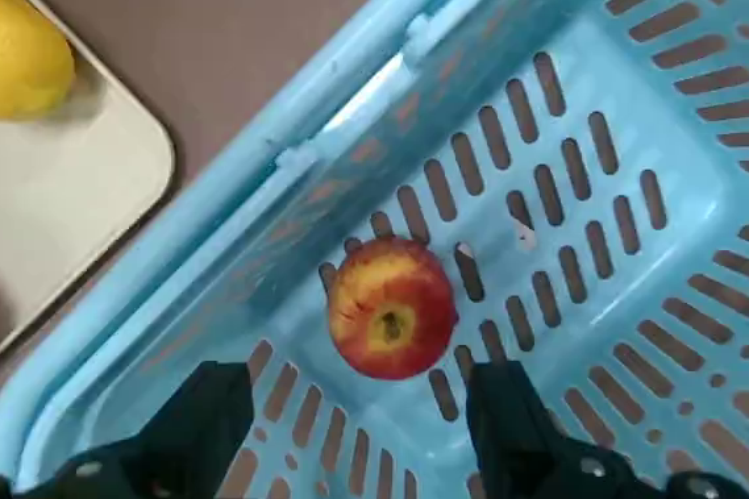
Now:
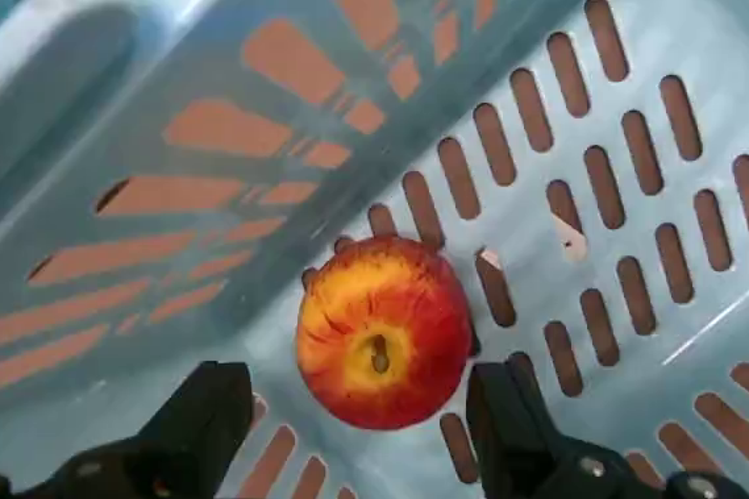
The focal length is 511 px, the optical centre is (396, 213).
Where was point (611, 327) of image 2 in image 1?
[554, 298]
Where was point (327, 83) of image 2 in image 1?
[372, 150]
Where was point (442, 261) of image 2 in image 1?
[432, 254]
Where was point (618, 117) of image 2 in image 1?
[558, 143]
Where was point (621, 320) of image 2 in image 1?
[562, 293]
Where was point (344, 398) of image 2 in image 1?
[367, 358]
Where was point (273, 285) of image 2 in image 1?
[296, 276]
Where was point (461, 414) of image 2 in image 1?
[444, 369]
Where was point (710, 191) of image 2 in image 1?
[624, 197]
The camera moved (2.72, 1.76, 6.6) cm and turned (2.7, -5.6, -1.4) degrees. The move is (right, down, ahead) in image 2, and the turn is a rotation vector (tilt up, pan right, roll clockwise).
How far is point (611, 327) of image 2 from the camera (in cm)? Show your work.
In image 1: (554, 298)
Lens distortion: small
Without the rotation = (554, 298) rotated by (-2.7, 5.6, 1.4) degrees = (610, 331)
Disparity in y = 331 − 327 = 4 px, too small to triangulate
Estimated depth ≈ 23.1 cm
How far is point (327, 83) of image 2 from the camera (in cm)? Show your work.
In image 1: (372, 150)
Lens distortion: small
Without the rotation = (372, 150) rotated by (-2.7, 5.6, 1.4) degrees = (423, 174)
Disparity in x = 423 − 327 = 96 px
Pixels from centre = 423 − 396 = 27 px
Depth = (focal length × move right − pixels from centre × move ahead) ÷ disparity = (511 × 2.72 − 27 × 6.6) ÷ 96 = (1389.92 − 178.2) ÷ 96 = 1211.72 ÷ 96 = 12.6 cm
